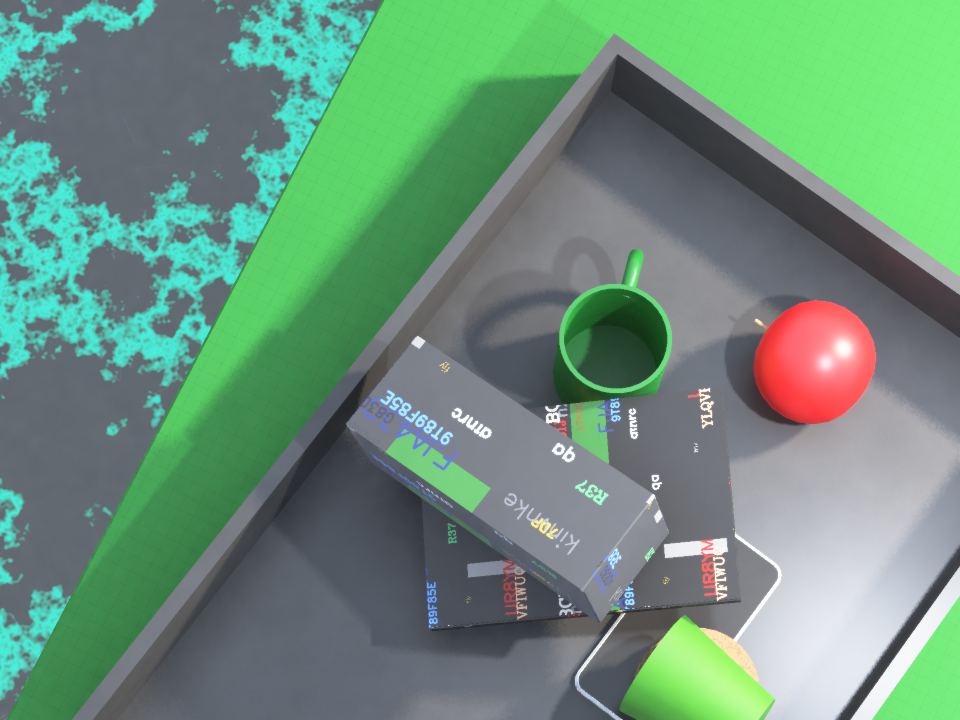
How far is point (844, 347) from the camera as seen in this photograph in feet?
5.31

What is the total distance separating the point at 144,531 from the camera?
1.67m

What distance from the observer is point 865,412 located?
5.542 ft

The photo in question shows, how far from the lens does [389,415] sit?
156.1 cm

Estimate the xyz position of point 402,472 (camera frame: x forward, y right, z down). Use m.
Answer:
(1.574, -0.049, 0.071)

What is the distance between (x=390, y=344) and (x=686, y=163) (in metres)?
0.26

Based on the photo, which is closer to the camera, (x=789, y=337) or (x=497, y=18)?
(x=789, y=337)

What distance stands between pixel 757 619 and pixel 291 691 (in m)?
0.31

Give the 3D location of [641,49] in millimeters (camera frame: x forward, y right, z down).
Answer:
(1754, 113, -218)

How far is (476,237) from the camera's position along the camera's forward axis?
1.65m

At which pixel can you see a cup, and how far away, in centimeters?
(694,682), 154.6 centimeters

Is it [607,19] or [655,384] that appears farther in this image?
[607,19]

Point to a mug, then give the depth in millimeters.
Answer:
(612, 342), 1695 millimeters

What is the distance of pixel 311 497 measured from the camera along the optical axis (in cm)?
167.0

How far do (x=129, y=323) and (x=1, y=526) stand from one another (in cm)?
24.5

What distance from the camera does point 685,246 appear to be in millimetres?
1716

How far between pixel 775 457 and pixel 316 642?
1.087 feet

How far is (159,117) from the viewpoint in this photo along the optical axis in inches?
103.68
